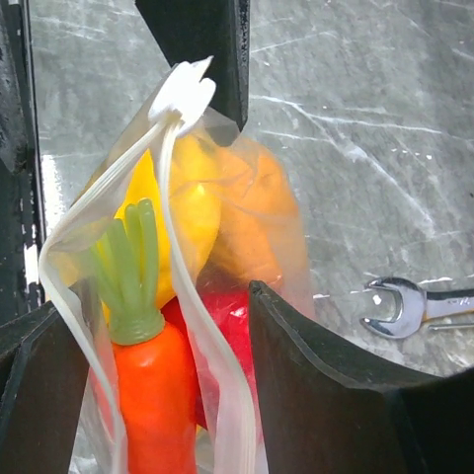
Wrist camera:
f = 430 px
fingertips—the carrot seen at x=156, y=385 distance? 1.3 inches from the fingertips.
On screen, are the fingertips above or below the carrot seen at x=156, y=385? In the photo, the fingertips are above the carrot seen at x=156, y=385.
